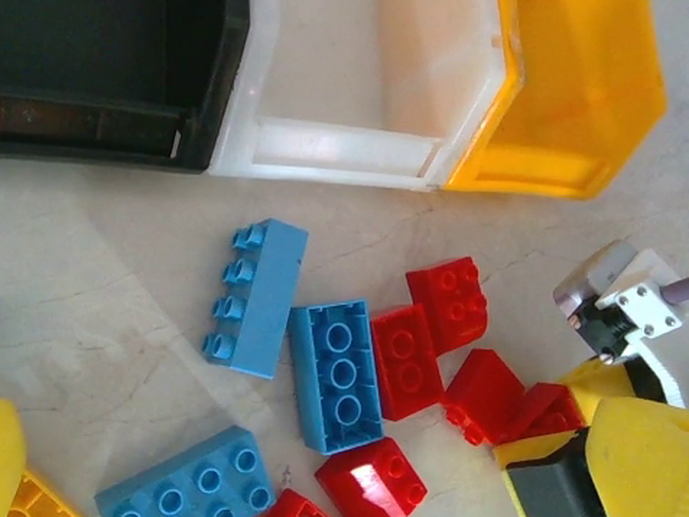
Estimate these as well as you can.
Is the target, the blue brick located at (262, 276), left or right of where the fingers are? Answer: Left.
How should I move, left or right, to get my gripper in line with the blue lego located at (172, 509)? Answer: Left.
In the hand cam, gripper up or down to aim squarely at the blue lego located at (172, 509)? Answer: Down.
What's the along-axis gap between the gripper tips and the blue brick located at (262, 276)? Roughly is fine. Answer: 13 cm.
Straight-line distance, gripper fingertips to the red lego located at (445, 288)? Roughly is fine. Answer: 21 cm.
